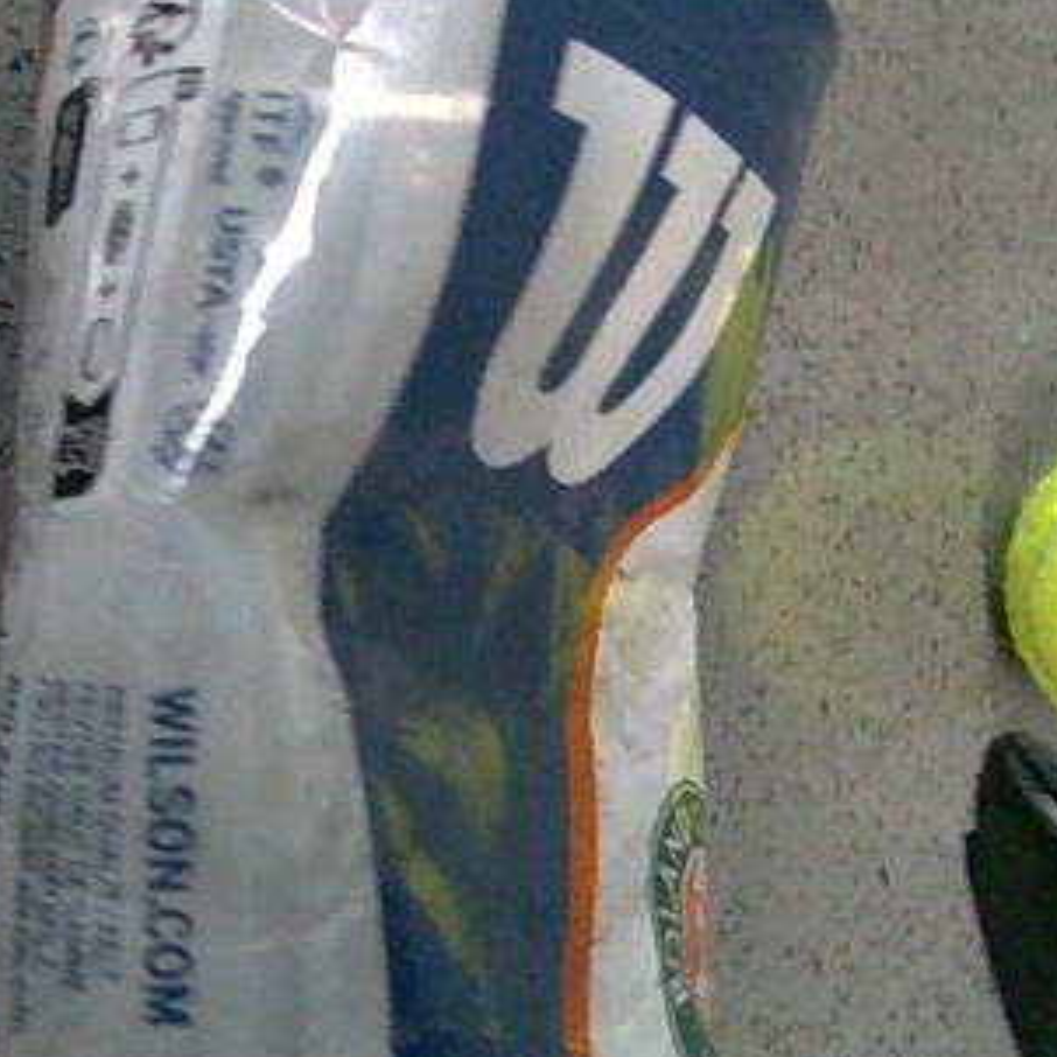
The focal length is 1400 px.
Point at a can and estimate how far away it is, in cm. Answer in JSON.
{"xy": [446, 26], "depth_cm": 8.4}
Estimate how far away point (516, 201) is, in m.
0.085
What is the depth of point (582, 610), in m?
0.090
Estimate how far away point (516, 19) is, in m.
0.085
